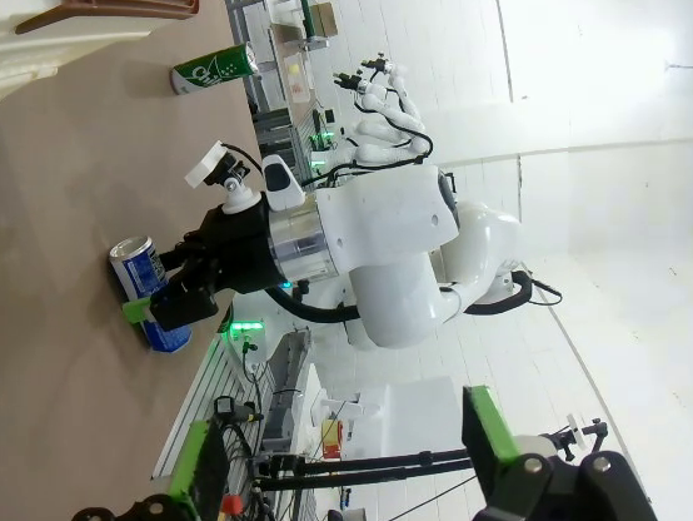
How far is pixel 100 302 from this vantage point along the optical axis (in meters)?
0.42

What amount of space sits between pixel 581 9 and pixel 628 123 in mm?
1223

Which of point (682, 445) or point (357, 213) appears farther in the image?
point (682, 445)

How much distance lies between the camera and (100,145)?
44.3 cm

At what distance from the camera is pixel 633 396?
2671mm

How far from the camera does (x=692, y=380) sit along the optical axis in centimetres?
258.6

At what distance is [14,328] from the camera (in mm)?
279

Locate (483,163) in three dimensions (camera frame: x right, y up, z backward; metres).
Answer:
(1.294, 0.914, -4.090)

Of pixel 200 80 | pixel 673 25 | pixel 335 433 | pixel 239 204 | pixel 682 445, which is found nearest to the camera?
pixel 239 204

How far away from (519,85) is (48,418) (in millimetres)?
4268

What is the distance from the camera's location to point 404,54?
3693 millimetres

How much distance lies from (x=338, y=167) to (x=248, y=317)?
146.7 centimetres

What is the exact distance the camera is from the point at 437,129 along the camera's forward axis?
3974 millimetres

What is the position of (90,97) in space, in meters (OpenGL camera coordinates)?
(-0.282, 0.186, -0.429)

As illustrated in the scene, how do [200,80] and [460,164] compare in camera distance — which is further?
[460,164]

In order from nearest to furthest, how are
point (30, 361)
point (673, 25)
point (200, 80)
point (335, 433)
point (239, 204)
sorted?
1. point (30, 361)
2. point (239, 204)
3. point (200, 80)
4. point (335, 433)
5. point (673, 25)

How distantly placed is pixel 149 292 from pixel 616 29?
463.1 centimetres

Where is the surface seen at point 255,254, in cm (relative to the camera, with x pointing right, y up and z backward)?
(-8.0, 0.5, -39.7)

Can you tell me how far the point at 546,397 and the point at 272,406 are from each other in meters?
2.42

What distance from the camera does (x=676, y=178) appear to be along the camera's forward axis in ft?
13.11

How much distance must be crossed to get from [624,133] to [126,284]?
187.48 inches

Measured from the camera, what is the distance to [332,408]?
1.41 m

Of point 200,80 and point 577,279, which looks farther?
point 577,279
